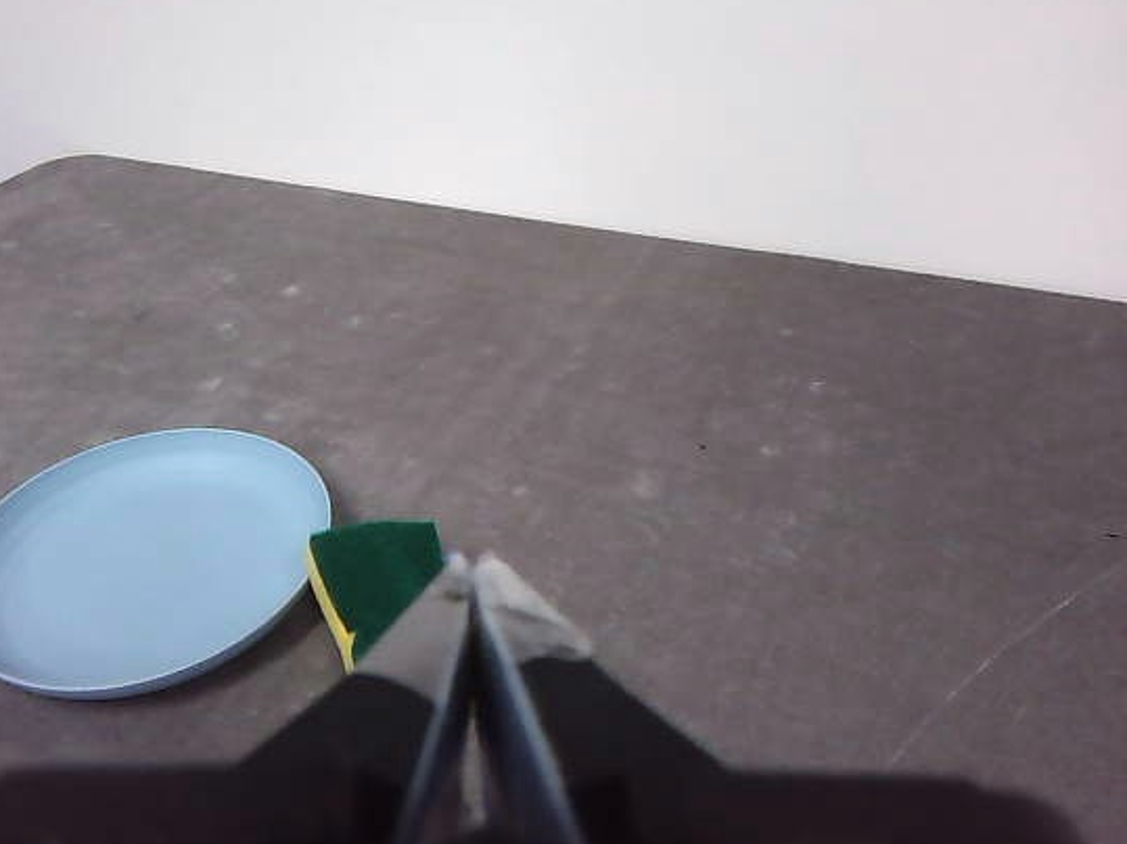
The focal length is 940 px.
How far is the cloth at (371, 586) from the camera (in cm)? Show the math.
Actual span ~ 6.3 cm
Edges: (322, 607), (442, 558)
Span in pixels = sqrt((442 - 322)**2 + (607 - 558)**2) = 130 px
Distance = focal length * actual span / span in pixels = 940 * 6.3 / 130 = 45.6 cm
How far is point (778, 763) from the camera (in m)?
0.41
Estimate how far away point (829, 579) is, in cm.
49.4
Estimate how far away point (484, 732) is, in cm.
11.5
